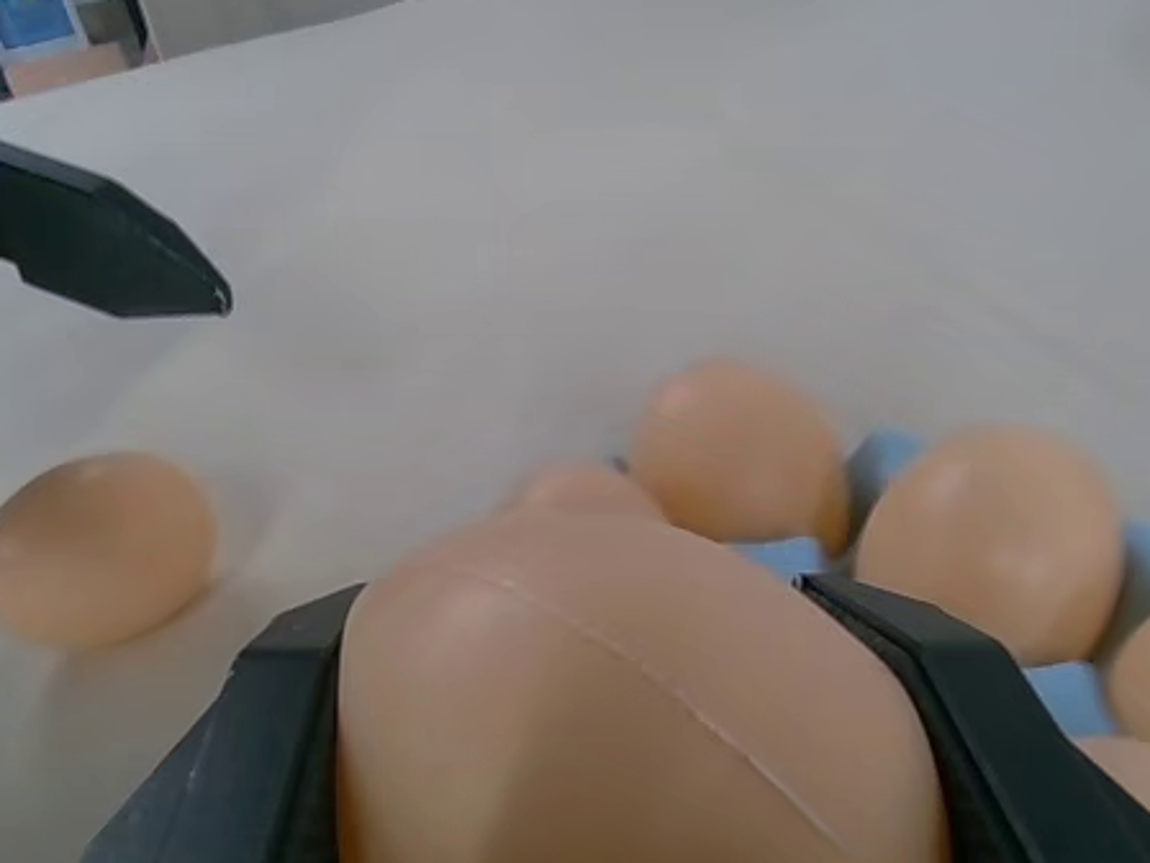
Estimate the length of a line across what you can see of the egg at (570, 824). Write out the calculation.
True size: about 4.1 cm
Edge pixels: (340, 824), (945, 824)
Apparent size = 945 - 340 = 605 px
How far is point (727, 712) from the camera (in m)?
0.06
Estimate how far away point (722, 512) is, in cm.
19.6
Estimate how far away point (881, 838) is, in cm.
6.3
